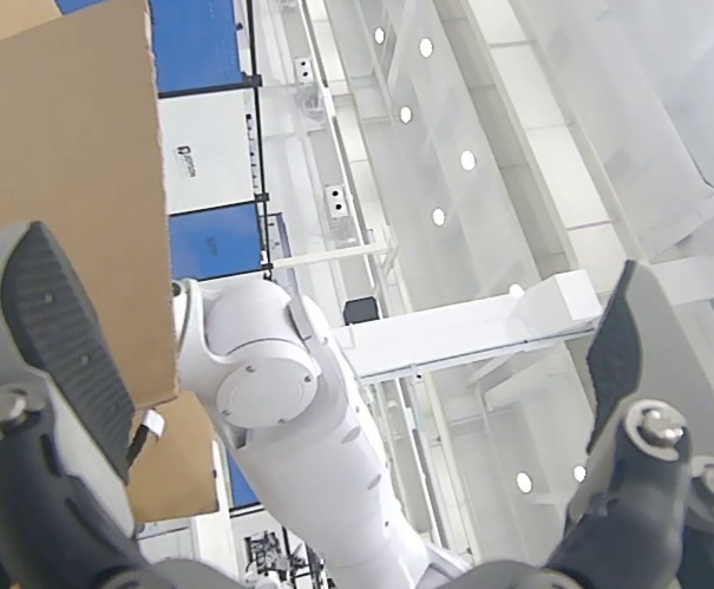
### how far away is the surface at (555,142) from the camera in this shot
18.0 ft

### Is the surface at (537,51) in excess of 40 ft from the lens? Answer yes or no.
no

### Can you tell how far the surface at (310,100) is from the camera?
23.6 ft

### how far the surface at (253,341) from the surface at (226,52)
9.7 ft

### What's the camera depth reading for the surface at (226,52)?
9.7 ft

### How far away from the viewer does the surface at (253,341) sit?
1.3 ft

